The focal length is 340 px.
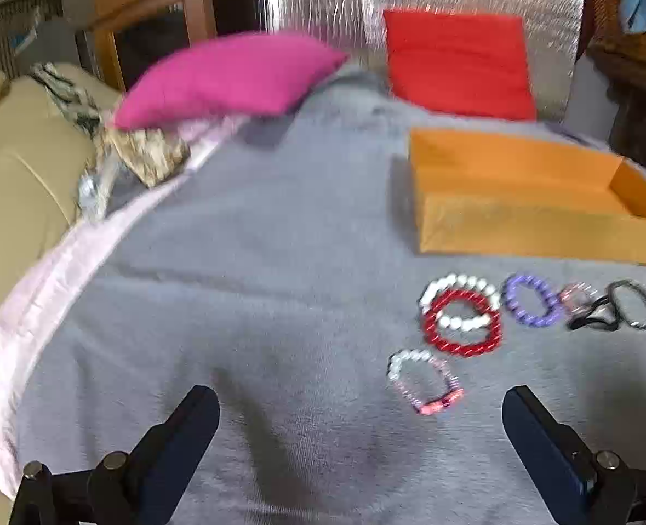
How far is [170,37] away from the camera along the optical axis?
2.382 ft

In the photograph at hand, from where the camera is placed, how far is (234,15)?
2.718 feet

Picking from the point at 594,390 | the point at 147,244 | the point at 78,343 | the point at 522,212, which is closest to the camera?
the point at 594,390

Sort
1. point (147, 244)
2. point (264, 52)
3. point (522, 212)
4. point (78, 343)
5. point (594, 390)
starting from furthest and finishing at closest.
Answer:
point (264, 52)
point (147, 244)
point (78, 343)
point (522, 212)
point (594, 390)

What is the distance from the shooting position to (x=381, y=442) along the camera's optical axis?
0.631 ft

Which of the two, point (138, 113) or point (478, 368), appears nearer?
point (478, 368)

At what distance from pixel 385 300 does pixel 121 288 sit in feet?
0.958

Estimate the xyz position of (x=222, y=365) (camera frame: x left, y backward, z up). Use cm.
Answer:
(8.2, -25.0, -8.0)

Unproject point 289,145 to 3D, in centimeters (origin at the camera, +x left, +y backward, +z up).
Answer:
(6.0, -55.4, 20.1)

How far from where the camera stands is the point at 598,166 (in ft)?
1.220

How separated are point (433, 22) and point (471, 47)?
0.132 m

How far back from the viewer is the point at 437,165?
17.73 inches

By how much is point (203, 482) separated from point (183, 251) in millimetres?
258

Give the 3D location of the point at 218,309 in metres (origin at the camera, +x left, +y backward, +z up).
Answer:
(0.095, -0.294, -0.042)

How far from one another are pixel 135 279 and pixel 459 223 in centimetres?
34.9

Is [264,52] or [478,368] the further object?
[264,52]

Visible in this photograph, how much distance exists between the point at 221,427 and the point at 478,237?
0.899ft

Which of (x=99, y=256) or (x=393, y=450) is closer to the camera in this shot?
(x=393, y=450)

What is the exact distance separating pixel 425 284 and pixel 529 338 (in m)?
0.105

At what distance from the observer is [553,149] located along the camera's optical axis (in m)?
0.382

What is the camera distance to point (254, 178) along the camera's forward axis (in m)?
0.482

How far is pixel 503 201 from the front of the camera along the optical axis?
0.861ft

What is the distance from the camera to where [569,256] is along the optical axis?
0.279 meters
